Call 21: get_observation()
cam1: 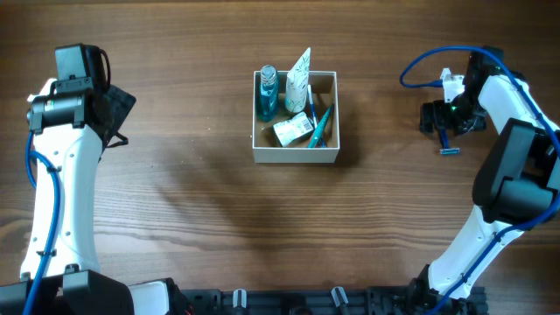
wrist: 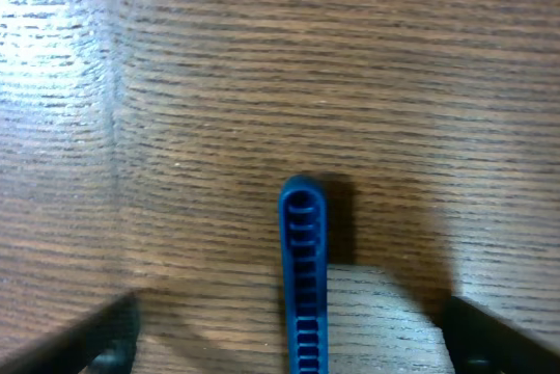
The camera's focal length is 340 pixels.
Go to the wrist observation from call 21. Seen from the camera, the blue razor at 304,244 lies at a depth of 7.7 cm.
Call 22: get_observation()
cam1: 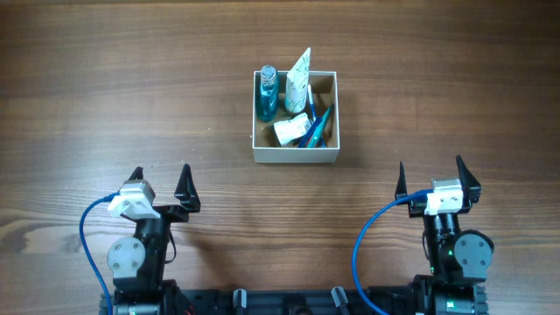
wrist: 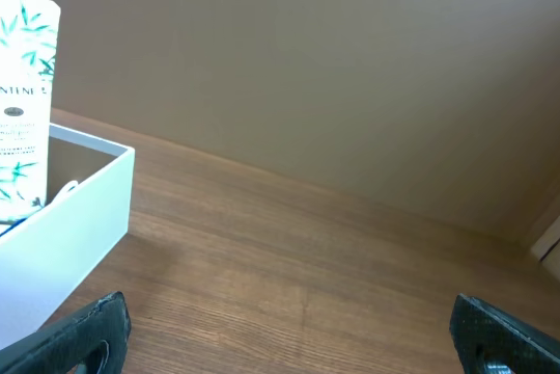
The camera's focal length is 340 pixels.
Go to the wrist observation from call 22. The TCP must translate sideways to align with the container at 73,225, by 17.1 cm left.
